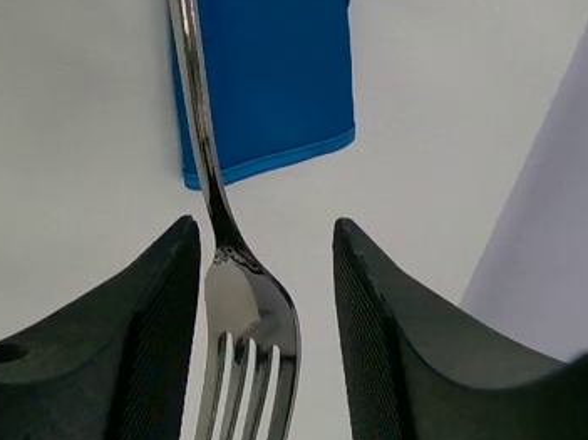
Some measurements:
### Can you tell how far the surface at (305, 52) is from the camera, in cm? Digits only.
30.6

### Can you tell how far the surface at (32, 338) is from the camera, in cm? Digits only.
8.3

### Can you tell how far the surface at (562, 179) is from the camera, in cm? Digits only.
53.6

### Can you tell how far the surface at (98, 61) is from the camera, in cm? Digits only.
26.0

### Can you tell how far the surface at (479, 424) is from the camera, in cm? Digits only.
4.8

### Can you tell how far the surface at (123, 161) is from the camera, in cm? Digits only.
28.8

